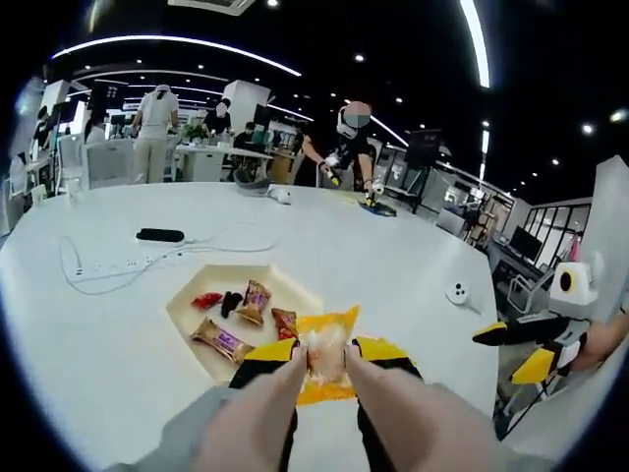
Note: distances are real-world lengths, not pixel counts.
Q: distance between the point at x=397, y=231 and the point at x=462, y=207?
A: ~496.4 cm
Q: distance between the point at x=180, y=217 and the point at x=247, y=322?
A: ~38.5 cm
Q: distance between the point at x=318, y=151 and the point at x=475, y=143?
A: ~456.4 cm
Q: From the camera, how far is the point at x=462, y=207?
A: ~450.8 cm
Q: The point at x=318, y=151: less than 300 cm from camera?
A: yes
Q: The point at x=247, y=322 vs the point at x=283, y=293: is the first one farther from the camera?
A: no
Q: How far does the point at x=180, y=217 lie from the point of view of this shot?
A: ~46.1 cm
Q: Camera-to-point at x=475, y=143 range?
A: ~351.9 cm
